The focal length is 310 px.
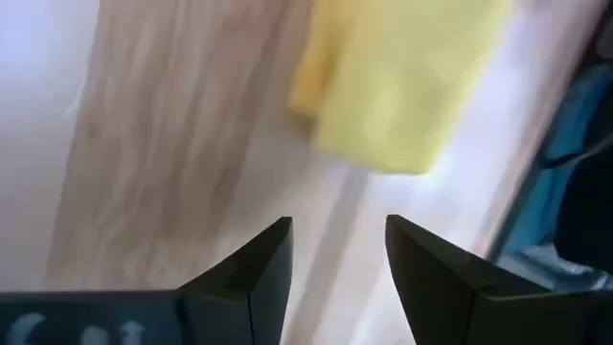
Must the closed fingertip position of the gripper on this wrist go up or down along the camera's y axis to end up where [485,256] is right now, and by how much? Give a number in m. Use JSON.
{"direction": "down", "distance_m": 0.035}

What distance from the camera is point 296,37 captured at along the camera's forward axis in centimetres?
10.8

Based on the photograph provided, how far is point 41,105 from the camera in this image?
0.080 meters

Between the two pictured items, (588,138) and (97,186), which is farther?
(588,138)

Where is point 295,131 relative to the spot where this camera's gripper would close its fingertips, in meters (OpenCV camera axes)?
(-0.015, -0.036, 0.008)

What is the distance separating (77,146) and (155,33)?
39mm

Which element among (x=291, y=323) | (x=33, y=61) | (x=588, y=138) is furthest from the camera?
(x=588, y=138)

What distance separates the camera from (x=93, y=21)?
0.265 ft

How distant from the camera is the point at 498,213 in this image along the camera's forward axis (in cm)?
20.8

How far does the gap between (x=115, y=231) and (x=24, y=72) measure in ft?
0.161

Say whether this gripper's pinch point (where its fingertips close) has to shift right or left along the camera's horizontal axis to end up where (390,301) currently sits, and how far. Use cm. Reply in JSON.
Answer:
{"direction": "right", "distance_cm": 3.7}

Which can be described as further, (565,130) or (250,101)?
(565,130)

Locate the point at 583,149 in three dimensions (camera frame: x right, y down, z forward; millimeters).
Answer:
(177, -18, 198)

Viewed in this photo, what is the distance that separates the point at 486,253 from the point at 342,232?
12.6cm

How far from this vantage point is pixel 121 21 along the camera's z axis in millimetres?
84

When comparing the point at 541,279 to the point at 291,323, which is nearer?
the point at 291,323

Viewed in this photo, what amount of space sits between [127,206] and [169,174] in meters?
0.016

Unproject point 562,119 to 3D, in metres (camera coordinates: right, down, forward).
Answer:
(0.167, -0.038, 0.202)

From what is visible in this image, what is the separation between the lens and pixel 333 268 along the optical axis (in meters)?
0.149

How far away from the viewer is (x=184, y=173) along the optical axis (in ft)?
0.337

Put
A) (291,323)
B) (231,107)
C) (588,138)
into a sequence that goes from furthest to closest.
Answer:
1. (588,138)
2. (291,323)
3. (231,107)

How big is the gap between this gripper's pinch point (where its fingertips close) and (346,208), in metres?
0.033

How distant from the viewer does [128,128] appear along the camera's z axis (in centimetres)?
9.2

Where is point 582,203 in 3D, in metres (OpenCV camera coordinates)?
(0.178, 0.018, 0.199)

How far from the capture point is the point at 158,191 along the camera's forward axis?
100 mm

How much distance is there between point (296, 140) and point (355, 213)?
4.8 centimetres

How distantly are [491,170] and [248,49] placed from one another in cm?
16.7
